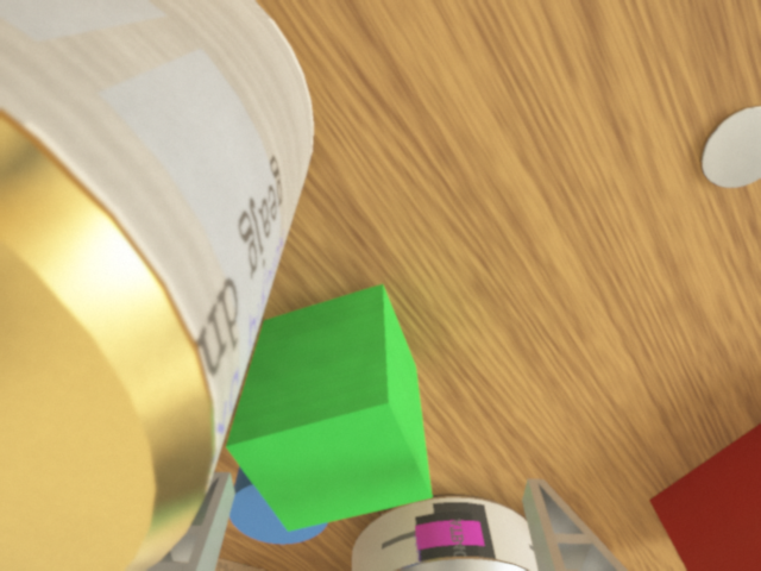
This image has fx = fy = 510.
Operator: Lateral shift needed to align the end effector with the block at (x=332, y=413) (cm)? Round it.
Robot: left: 1 centimeter
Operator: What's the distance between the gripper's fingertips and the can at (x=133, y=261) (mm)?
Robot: 94 millimeters
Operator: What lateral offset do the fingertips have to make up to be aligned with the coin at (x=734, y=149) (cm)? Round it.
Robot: right: 10 centimeters
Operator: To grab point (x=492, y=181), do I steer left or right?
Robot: right
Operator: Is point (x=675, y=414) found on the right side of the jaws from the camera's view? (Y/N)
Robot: Y
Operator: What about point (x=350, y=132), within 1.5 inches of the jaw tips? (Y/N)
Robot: N
